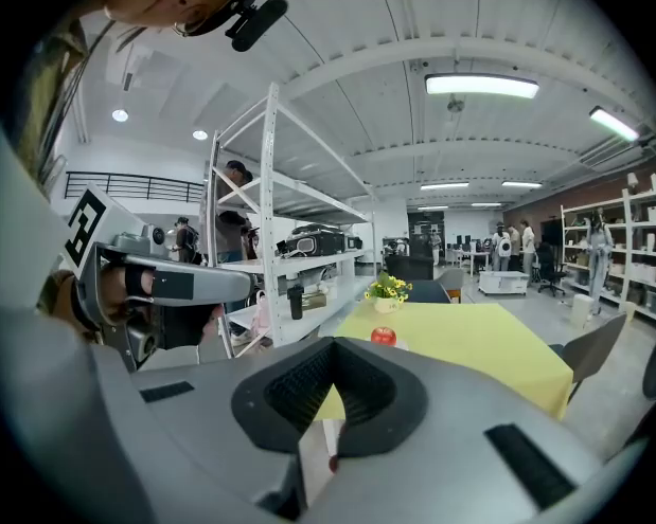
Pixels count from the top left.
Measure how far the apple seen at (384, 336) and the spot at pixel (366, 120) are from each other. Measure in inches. ~108.2 in.
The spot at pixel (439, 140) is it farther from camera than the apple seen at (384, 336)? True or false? True.
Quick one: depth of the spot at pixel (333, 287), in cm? ~184.0 cm.
